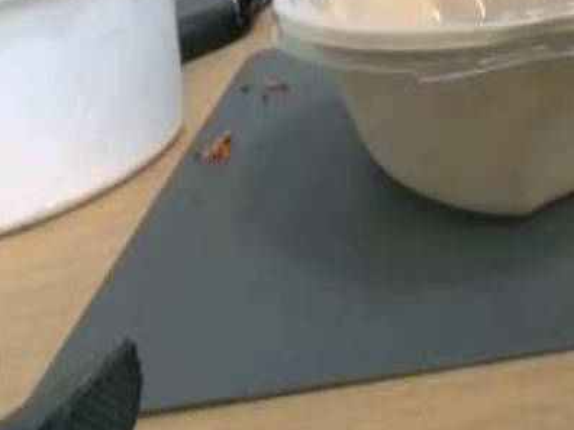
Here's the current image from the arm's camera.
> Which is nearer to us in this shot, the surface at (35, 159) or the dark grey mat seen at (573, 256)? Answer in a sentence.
When the surface at (35, 159) and the dark grey mat seen at (573, 256) are compared by distance to the camera, the closer is the dark grey mat seen at (573, 256).
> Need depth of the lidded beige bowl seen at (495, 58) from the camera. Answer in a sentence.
The z-distance from the camera to the lidded beige bowl seen at (495, 58) is 20.7 centimeters.
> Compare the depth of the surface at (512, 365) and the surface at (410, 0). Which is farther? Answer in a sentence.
Out of the surface at (512, 365) and the surface at (410, 0), the one further from the camera is the surface at (410, 0).
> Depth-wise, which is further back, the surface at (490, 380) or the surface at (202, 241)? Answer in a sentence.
Of the surface at (490, 380) and the surface at (202, 241), the camera is farther from the surface at (202, 241).
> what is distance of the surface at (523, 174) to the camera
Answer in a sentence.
The z-distance from the camera to the surface at (523, 174) is 24.5 centimeters.
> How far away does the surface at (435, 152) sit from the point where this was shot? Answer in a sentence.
Looking through the camera, the surface at (435, 152) is about 25.7 centimeters away.
